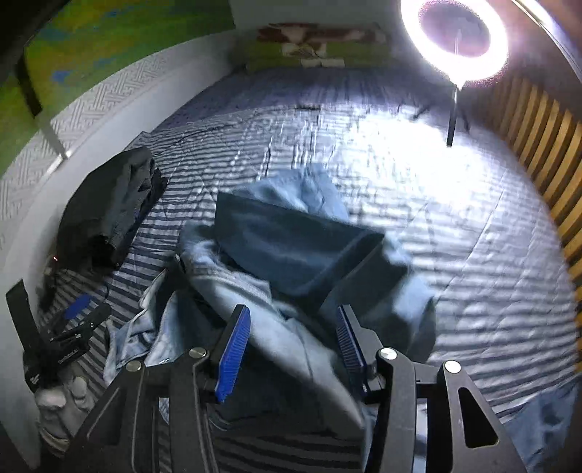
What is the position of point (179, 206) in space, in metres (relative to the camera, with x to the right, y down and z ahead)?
(-0.223, -0.088, 0.409)

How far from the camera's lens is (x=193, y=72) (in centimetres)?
96.1

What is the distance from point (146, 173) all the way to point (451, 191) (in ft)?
2.105

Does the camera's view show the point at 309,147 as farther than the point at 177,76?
No

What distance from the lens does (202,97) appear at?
89.1cm

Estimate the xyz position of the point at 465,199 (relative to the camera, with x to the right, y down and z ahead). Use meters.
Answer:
(0.320, -0.094, 0.311)

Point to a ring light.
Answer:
(455, 40)

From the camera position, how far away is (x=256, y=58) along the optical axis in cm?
100.0

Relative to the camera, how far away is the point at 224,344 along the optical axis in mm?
84

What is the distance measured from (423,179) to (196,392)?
0.442 meters

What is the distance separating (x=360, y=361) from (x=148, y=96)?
49.67 inches

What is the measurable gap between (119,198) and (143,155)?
141 mm

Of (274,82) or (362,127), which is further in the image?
(274,82)

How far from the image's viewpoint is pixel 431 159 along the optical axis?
0.387 meters

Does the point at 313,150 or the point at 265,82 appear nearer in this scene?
the point at 313,150

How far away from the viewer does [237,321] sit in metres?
0.101

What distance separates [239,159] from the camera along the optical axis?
1.515 ft

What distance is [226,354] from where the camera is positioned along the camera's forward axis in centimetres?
7.9
